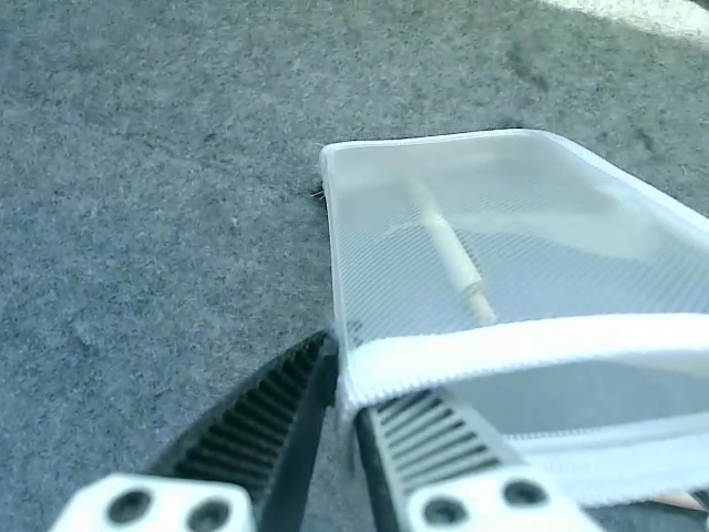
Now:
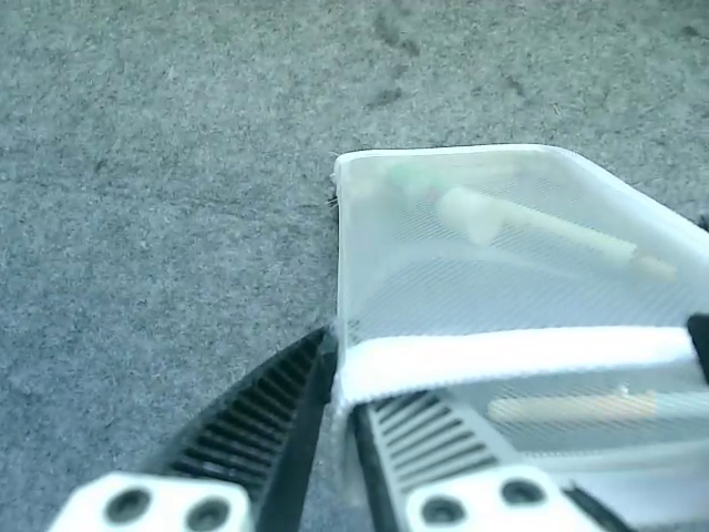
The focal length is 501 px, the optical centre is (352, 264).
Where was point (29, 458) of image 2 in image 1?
[71, 410]
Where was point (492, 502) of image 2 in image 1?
on the gripper
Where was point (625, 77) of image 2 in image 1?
out of view
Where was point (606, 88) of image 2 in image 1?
out of view
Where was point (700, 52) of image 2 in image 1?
out of view
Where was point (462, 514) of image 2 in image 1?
on the gripper
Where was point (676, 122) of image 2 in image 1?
out of view
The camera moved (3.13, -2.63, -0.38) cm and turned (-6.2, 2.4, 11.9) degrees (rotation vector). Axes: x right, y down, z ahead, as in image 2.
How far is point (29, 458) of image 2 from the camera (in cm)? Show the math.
Same point in image 1: (71, 410)
Lens distortion: small
Corrected for the turn = (71, 410) rotated by (6.2, -2.4, -11.9) degrees = (83, 412)
Parallax in x = 83 - 29 = 54 px
Pixels from centre = 83 - 352 = -269 px
Depth = (focal length · move right - pixels from centre · move ahead) / parallax = (501 · 3.13 - (-269) · (-0.38)) / 54 = (1568.13 - 102.22) / 54 = 1465.91 / 54 = 27.1 cm
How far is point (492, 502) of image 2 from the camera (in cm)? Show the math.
Same point in image 1: it moves with the camera, so can't triangulate
Depth by eye ≈ 7.3 cm
